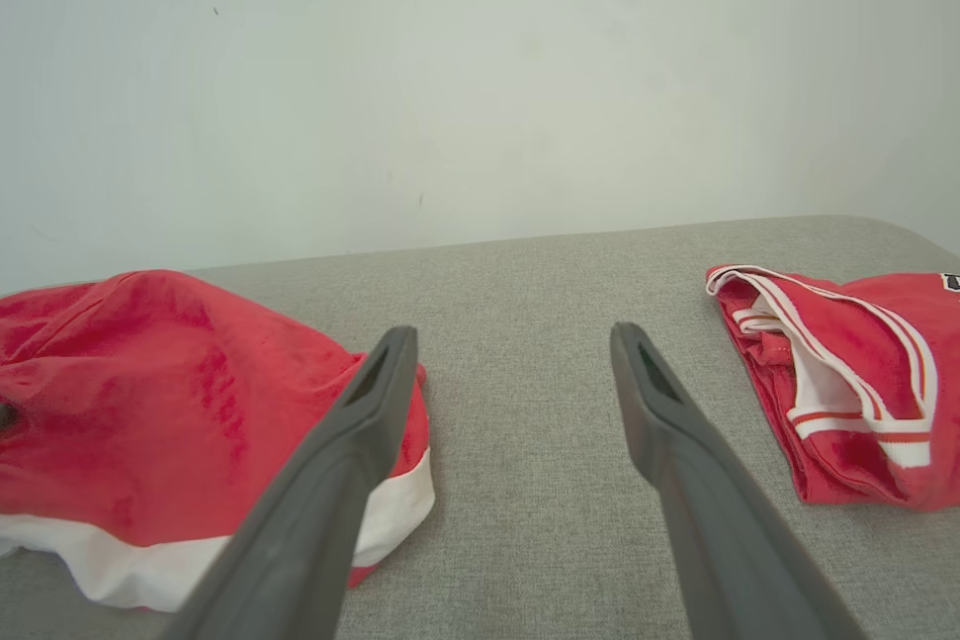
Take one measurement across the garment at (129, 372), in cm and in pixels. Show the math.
Real size ≈ 13.9 cm
Edge pixels: (39, 549), (180, 274)
Size in the image = sqrt((180 - 39)^2 + (549 - 274)^2) = 309 px
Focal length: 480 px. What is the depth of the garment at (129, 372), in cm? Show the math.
Distance from the camera = focal length * real size / size in the image = 480 * 13.9 / 309 = 21.6 cm
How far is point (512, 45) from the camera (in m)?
0.542
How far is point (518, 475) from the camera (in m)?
0.222
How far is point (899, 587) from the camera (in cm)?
16.9
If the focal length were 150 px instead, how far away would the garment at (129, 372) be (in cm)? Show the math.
Distance from the camera = focal length * real size / size in the image = 150 * 13.9 / 309 = 6.7 cm
